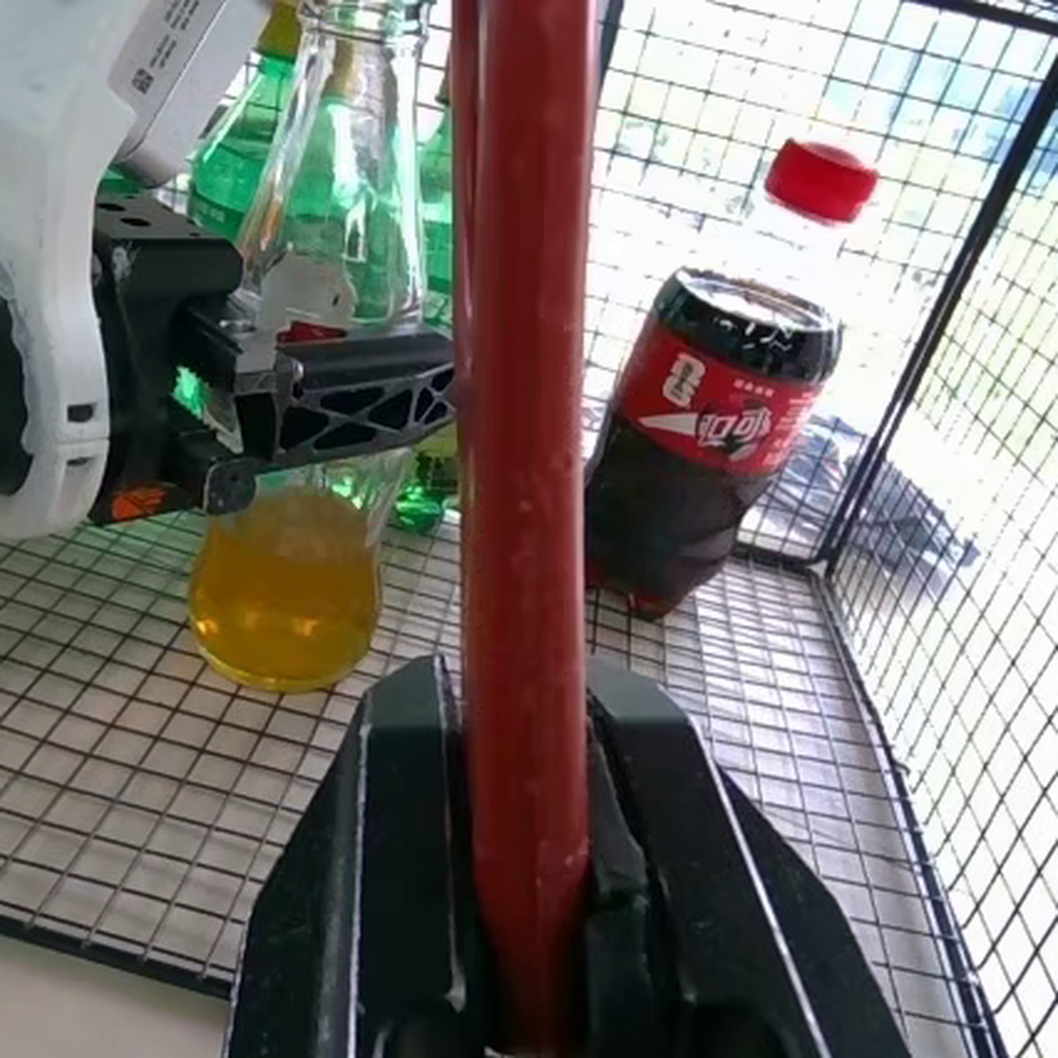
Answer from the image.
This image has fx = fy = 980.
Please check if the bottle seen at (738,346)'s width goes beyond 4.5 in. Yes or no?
No

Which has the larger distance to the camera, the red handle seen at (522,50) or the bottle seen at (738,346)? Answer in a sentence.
Of the red handle seen at (522,50) and the bottle seen at (738,346), the more distant from the viewpoint is the bottle.

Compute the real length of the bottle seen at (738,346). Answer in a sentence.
The physical length of the bottle seen at (738,346) comes to roughly 5.9 in.

